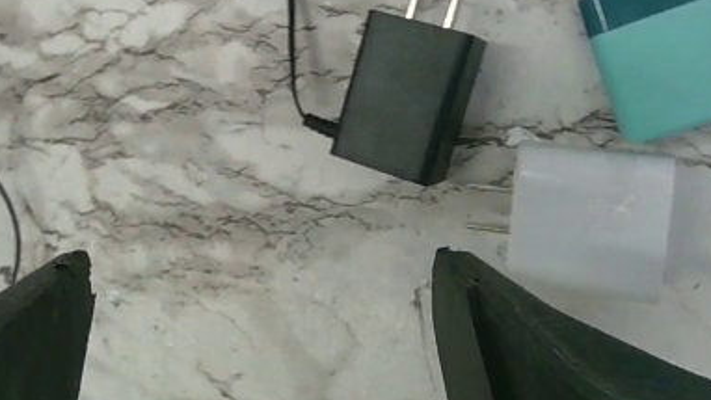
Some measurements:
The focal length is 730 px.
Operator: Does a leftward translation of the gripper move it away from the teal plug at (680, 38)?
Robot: Yes.
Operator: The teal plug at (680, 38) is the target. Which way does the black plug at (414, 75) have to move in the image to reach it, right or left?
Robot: Right.
